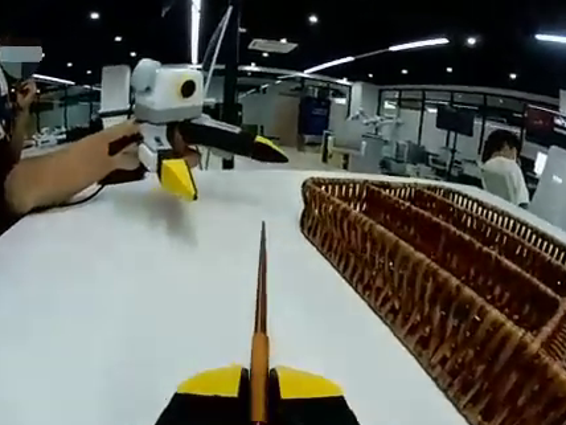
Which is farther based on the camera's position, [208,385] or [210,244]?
[210,244]

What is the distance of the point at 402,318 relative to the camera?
5.64 inches

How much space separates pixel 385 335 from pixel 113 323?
162 millimetres

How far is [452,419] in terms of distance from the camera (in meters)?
0.088

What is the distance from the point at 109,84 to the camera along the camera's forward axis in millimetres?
4542

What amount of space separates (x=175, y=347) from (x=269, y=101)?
5966 millimetres

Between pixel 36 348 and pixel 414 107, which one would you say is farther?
pixel 414 107

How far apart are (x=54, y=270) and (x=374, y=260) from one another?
0.245 m

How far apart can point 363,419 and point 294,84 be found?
6169mm

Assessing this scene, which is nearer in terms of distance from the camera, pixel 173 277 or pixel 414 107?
pixel 173 277

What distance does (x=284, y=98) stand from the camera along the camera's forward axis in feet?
18.357

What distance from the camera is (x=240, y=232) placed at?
277 mm

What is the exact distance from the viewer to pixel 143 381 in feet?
0.331

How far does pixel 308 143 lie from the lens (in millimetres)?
5756

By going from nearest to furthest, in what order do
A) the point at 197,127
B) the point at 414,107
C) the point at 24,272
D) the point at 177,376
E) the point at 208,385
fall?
1. the point at 208,385
2. the point at 177,376
3. the point at 24,272
4. the point at 197,127
5. the point at 414,107

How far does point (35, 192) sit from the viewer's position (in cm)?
27.6

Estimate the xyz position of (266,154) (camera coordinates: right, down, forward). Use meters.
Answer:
(-0.020, -0.074, 0.348)

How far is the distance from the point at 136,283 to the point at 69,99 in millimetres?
6729

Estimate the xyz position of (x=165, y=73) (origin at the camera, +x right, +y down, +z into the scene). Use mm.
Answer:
(-127, -162, 271)

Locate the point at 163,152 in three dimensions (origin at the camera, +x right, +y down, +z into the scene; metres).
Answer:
(-0.113, -0.060, 0.249)

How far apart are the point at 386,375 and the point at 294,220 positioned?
0.719 ft

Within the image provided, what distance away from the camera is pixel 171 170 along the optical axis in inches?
9.28

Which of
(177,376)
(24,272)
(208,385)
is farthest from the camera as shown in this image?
(24,272)
